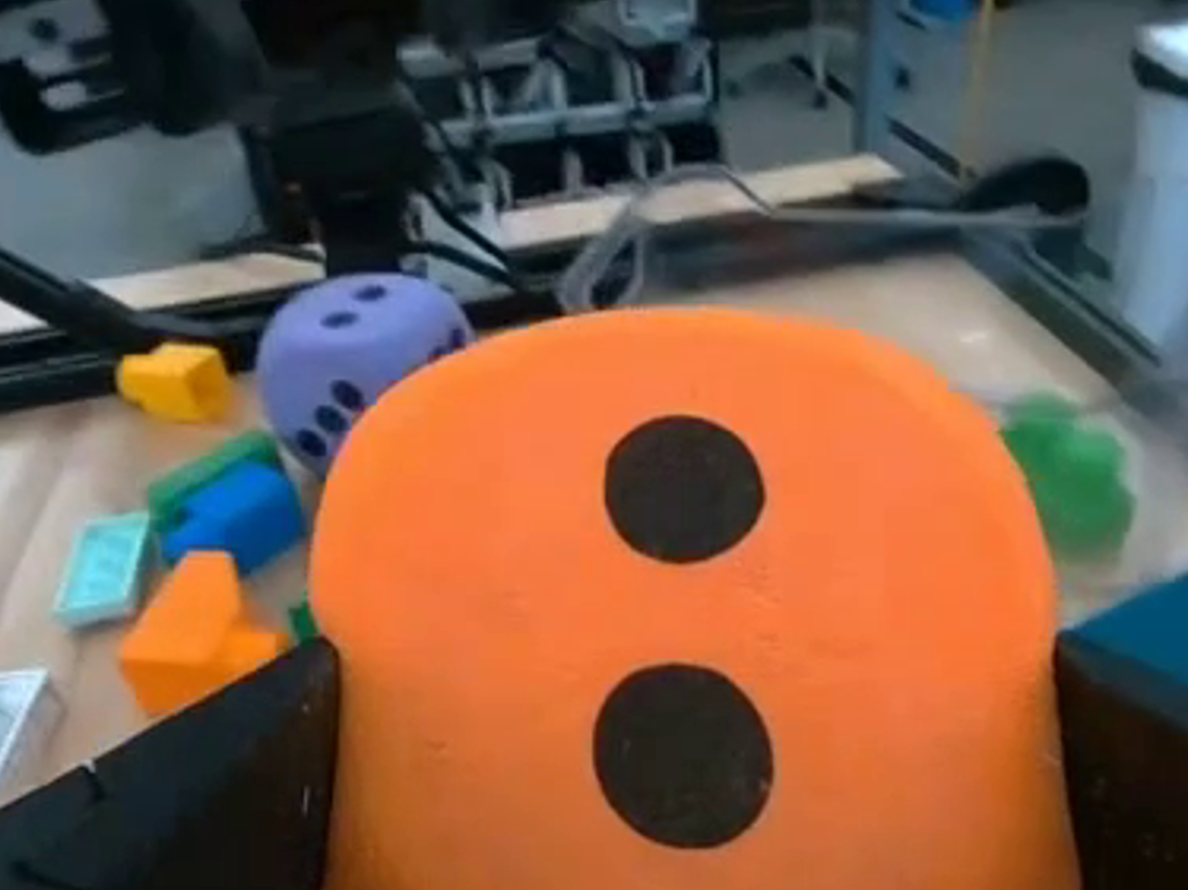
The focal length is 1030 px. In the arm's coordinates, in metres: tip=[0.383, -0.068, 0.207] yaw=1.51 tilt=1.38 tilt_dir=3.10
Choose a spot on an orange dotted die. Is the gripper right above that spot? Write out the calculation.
Orange dotted die: at (689, 587)
Where the gripper would land: (685, 670)
Offset right in the picture ≈ 0.001 m
Offset up in the picture ≈ -0.002 m
Picture right, in the arm's axes = (cos(yaw), sin(yaw)) = (cos(1.51), sin(1.51)) = (0.061, 0.998)
Picture up, in the arm's axes = (-sin(yaw), cos(yaw)) = (-0.998, 0.061)
Move = offset right × picture right + offset up × picture up = 0.001 × (0.061, 0.998) + (-0.002) × (-0.998, 0.061) = (0.002, 0.001) m
Target = tip + move = (0.383, -0.068) + (0.002, 0.001) = (0.385, -0.067) m
Length of the move = √(0.002² + 0.001²) = 0.002 m
Lined up (within 0.02 m)? 0.002 < 0.02, so yes
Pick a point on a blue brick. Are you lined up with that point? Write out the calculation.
Blue brick: at (245, 514)
Where the gripper would land: (685, 670)
Offset right in the picture ≈ -0.177 m
Offset up in the picture ≈ 0.293 m
Picture right, in the arm's axes = (cos(yaw), sin(yaw)) = (cos(1.51), sin(1.51)) = (0.061, 0.998)
Picture up, in the arm's axes = (-sin(yaw), cos(yaw)) = (-0.998, 0.061)
Move = offset right × picture right + offset up × picture up = -0.177 × (0.061, 0.998) + 0.293 × (-0.998, 0.061) = (-0.303, -0.159) m
Target = tip + move = (0.383, -0.068) + (-0.303, -0.159) = (0.080, -0.227) m
Length of the move = √((-0.303)² + (-0.159)²) = 0.342 m
Lined up (within 0.02 m)? 0.342 ≥ 0.02, so no
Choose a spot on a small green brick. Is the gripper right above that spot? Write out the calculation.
Small green brick: at (251, 448)
Where the gripper would land: (685, 670)
Offset right in the picture ≈ -0.185 m
Offset up in the picture ≈ 0.338 m
Picture right, in the arm's axes = (cos(yaw), sin(yaw)) = (cos(1.51), sin(1.51)) = (0.061, 0.998)
Picture up, in the arm's axes = (-sin(yaw), cos(yaw)) = (-0.998, 0.061)
Move = offset right × picture right + offset up × picture up = -0.185 × (0.061, 0.998) + 0.338 × (-0.998, 0.061) = (-0.349, -0.164) m
Target = tip + move = (0.383, -0.068) + (-0.349, -0.164) = (0.034, -0.232) m
Length of the move = √((-0.349)² + (-0.164)²) = 0.386 m
Lined up (within 0.02 m)? 0.386 ≥ 0.02, so no
